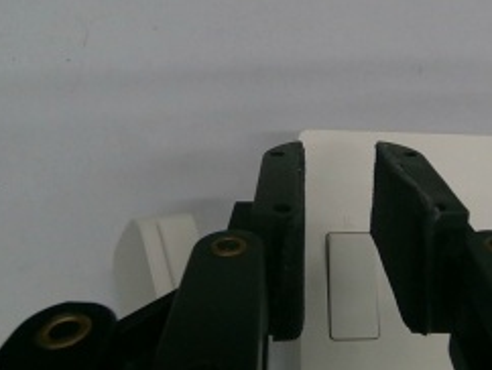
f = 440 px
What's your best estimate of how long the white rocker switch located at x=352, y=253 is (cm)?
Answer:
2.9 cm.
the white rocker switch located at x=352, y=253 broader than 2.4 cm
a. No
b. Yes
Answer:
a
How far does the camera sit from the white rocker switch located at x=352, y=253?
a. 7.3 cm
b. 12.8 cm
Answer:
b
